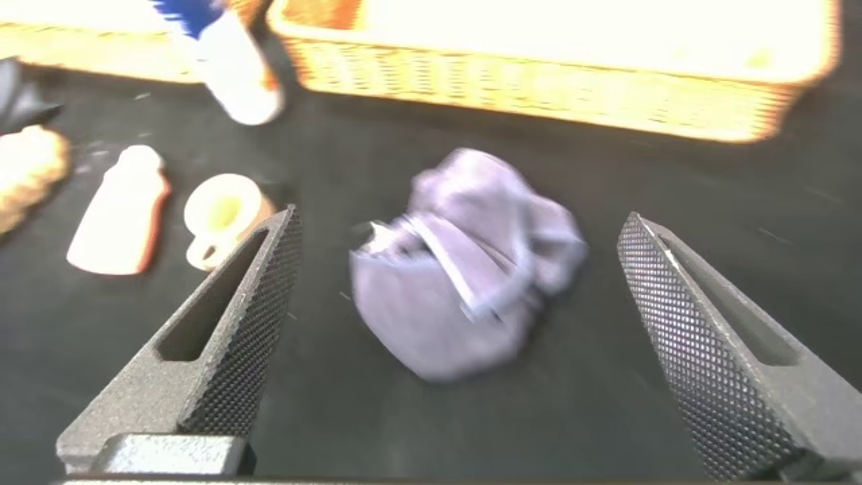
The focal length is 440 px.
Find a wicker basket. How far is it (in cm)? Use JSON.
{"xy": [626, 88], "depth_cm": 30.7}
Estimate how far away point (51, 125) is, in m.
0.455
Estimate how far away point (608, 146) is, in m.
0.338
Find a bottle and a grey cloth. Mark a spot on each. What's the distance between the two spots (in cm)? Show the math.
Bottle: at (213, 39), depth: about 32.6 cm
Grey cloth: at (459, 268), depth: about 25.6 cm
Difference in the image plane: about 24.7 cm
Depth difference = 32.6 - 25.6 = 7.0 cm
Distance = sqrt(difference in the image plane^2 + depth difference^2) = sqrt(24.7^2 + 7.0^2) = 25.7 cm
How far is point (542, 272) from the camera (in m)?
0.283
